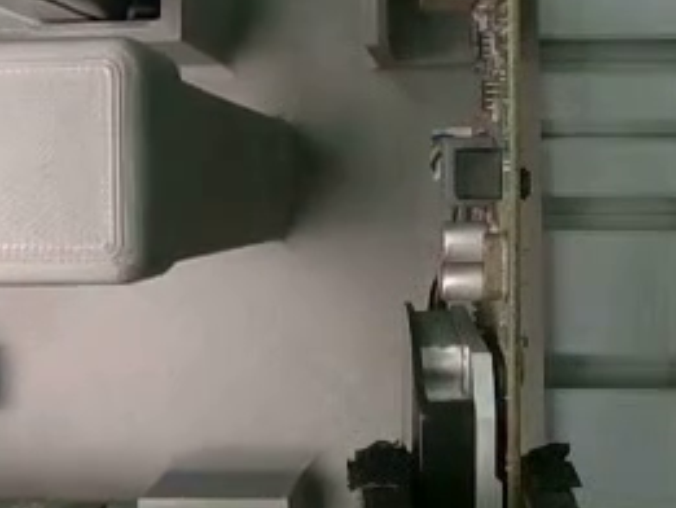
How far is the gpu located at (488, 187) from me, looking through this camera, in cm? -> Roughly 15.5 centimetres from the viewpoint.
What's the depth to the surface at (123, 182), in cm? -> 11.8 centimetres, roughly.
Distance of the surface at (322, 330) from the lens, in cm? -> It's 25.9 centimetres away.
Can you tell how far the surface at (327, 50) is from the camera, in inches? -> About 10.0 inches.
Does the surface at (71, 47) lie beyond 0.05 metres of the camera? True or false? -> true
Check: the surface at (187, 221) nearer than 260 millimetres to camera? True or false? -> true
